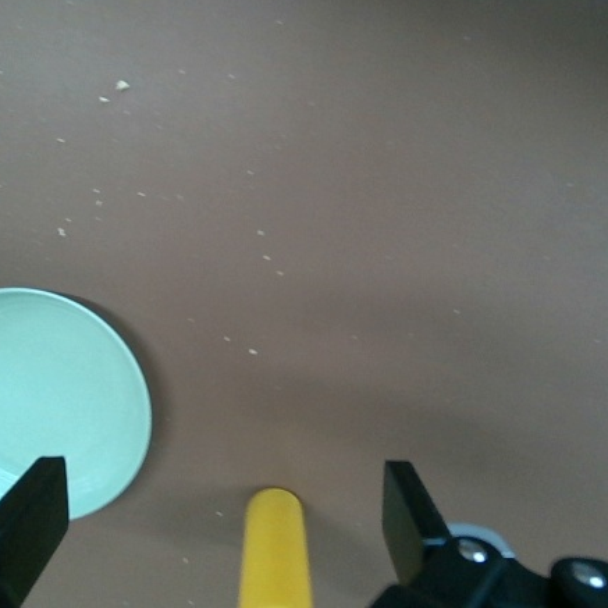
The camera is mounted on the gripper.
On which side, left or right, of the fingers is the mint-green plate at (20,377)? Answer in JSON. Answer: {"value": "left"}
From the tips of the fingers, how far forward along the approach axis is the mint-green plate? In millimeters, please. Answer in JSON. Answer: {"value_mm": 278}
